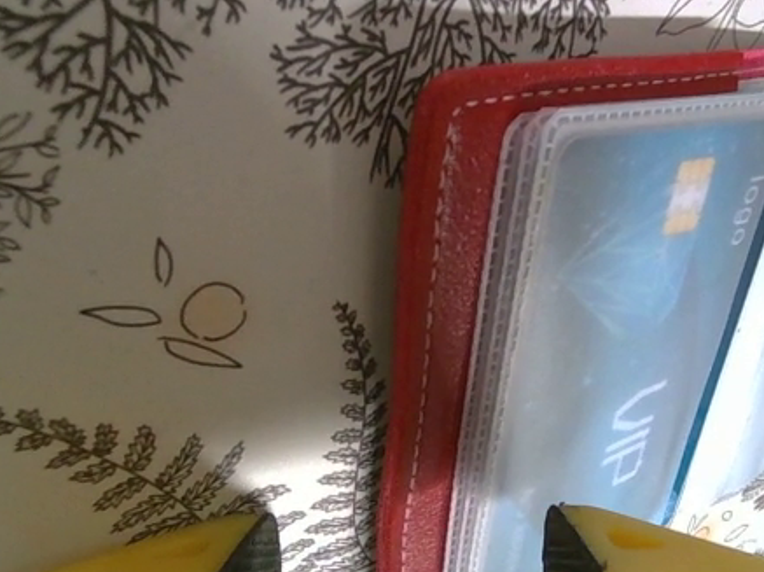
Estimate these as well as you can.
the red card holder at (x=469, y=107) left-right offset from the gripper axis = right by 0.6 cm
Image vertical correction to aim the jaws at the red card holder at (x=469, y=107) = up
